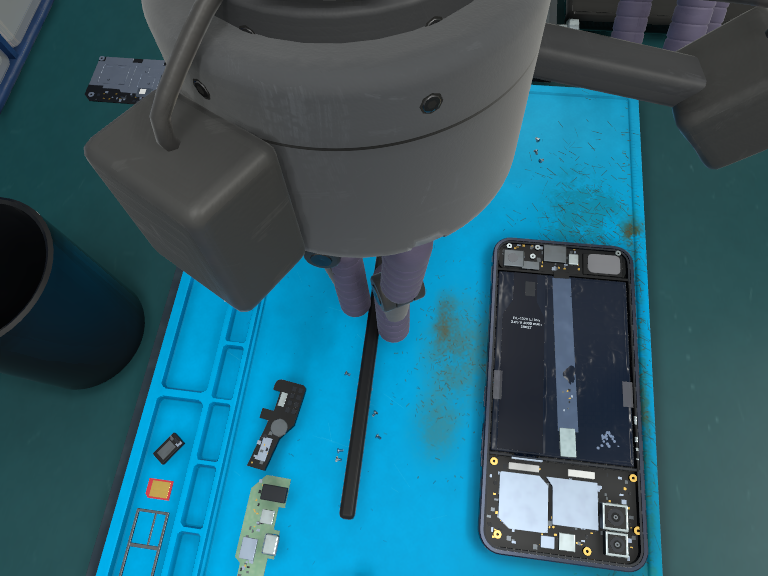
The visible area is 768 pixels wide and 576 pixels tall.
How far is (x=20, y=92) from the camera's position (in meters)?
0.361

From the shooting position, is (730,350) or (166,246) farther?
(730,350)

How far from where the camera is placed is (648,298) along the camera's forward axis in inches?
10.97

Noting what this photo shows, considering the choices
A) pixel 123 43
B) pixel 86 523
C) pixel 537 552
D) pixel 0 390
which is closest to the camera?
pixel 537 552

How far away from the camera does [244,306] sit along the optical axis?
11.4 centimetres

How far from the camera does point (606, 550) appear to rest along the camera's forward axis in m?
0.231

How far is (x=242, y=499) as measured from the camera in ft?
0.834

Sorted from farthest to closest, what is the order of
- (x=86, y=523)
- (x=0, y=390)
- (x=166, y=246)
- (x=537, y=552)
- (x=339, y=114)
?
(x=0, y=390)
(x=86, y=523)
(x=537, y=552)
(x=166, y=246)
(x=339, y=114)

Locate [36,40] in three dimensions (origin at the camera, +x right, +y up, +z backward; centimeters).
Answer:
(-24.7, 17.6, -37.8)

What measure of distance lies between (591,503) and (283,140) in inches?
8.67

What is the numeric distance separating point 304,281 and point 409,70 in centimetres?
21.6

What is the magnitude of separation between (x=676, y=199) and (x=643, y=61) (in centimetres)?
21.4

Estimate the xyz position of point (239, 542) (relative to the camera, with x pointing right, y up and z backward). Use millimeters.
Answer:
(-67, -118, -247)

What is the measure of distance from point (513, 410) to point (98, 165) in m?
0.212

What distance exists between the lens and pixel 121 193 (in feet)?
0.332

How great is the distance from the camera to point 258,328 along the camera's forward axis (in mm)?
285

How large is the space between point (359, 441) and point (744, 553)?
18.3cm

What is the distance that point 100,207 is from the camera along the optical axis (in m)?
0.324

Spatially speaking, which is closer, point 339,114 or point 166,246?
point 339,114

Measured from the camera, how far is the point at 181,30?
0.284ft

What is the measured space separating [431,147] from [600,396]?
19.9cm

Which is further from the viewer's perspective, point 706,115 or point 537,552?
point 537,552

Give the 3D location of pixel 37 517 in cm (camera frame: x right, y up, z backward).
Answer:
(-17.0, -11.2, -26.1)
